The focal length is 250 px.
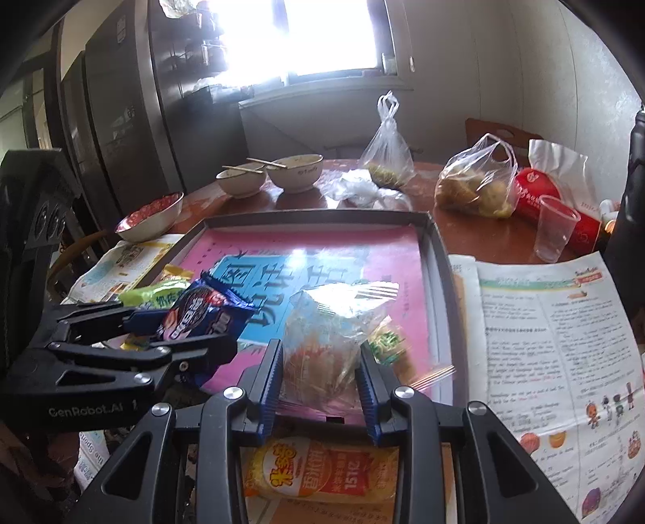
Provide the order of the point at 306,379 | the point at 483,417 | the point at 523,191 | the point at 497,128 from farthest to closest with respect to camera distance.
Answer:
the point at 497,128
the point at 523,191
the point at 306,379
the point at 483,417

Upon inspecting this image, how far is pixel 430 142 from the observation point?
100.9 centimetres

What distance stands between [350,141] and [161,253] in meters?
1.101

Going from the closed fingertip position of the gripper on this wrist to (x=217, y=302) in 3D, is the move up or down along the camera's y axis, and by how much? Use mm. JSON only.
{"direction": "up", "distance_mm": 24}

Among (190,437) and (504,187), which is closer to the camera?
(190,437)

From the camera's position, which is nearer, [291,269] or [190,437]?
[190,437]

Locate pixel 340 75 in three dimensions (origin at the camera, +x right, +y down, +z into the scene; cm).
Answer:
(10.5, -107.8, 95.3)

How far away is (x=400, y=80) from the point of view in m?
0.850

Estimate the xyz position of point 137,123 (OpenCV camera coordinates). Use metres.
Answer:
(-0.689, -0.600, 0.593)

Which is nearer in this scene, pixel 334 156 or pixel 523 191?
pixel 523 191

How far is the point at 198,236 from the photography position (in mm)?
315

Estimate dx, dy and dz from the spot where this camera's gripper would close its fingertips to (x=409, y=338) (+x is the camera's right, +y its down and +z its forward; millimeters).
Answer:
(64, 5, 40)

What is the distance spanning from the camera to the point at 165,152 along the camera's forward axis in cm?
71.2

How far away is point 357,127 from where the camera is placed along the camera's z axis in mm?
1074

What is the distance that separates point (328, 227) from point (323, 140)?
3.612 feet

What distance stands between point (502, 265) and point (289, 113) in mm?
1282

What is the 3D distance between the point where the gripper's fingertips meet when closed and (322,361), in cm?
2.8

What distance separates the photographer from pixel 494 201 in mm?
294

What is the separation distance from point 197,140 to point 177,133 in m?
0.128

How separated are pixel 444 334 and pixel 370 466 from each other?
10.4cm

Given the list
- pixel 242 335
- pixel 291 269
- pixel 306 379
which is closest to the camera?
pixel 306 379

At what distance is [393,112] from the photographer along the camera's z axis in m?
0.356

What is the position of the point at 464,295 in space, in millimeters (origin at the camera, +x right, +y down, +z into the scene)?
(134, 13, 202)

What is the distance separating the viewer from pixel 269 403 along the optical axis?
0.267 feet

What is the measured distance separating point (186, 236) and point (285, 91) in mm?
1177

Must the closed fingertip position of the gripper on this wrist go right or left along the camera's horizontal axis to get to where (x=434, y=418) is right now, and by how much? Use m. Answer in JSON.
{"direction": "right", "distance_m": 0.034}

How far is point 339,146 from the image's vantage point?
3.737 ft
